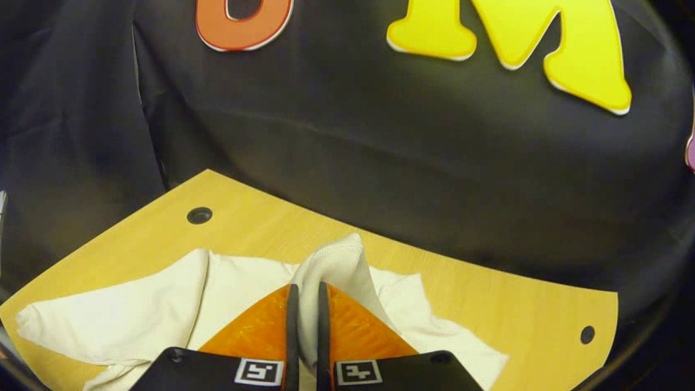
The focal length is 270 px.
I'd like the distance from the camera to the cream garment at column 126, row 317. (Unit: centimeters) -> I'd estimate 25.6 centimeters.
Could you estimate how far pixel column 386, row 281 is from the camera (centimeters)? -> Depth: 40.6 centimeters.
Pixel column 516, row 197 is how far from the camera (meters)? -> 0.357 meters from the camera.
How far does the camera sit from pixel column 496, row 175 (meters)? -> Depth: 0.354 meters.
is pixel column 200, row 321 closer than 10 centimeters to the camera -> No.
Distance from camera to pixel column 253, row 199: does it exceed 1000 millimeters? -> No.
